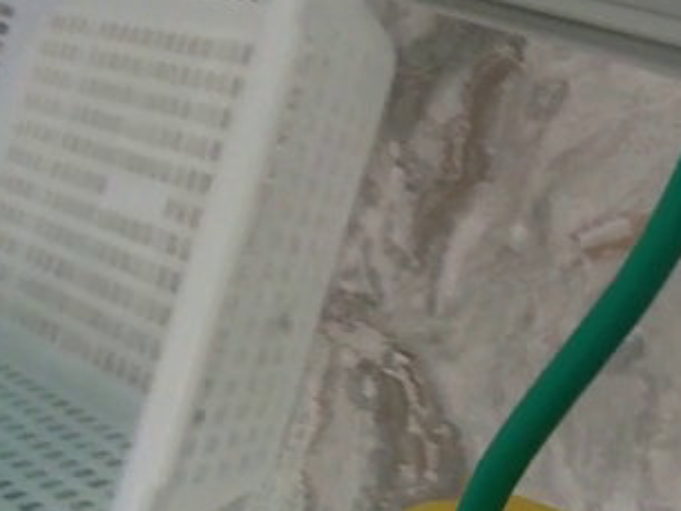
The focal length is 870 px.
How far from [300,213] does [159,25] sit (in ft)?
0.644

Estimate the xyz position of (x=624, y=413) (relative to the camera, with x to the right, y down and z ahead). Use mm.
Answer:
(94, 53, 281)

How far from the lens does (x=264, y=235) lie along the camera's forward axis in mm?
287

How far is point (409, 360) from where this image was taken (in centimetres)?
33.7

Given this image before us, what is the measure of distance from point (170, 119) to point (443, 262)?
0.577 ft

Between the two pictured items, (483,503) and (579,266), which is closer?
(483,503)

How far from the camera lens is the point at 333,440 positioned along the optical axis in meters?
0.354

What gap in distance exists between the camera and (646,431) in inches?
10.85

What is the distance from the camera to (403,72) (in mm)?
362

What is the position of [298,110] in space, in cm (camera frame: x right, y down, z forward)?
(-1.3, -4.8, 29.1)

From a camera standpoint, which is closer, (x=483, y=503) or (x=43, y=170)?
(x=483, y=503)

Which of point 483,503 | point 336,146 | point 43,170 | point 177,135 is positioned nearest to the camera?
point 483,503

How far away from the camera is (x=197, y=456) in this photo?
0.975 feet

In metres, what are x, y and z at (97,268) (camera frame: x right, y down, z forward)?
(-0.120, 0.006, 0.455)

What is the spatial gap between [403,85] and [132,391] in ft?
0.625

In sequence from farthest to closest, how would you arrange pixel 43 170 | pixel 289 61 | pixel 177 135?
1. pixel 43 170
2. pixel 177 135
3. pixel 289 61

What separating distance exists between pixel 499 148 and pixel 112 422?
0.213m

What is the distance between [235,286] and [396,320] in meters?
0.092

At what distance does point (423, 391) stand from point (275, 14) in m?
0.150

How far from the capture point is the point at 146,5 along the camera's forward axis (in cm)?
45.9

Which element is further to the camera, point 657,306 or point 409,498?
point 409,498

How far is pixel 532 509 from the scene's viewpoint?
0.086 meters

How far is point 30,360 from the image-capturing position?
465 millimetres
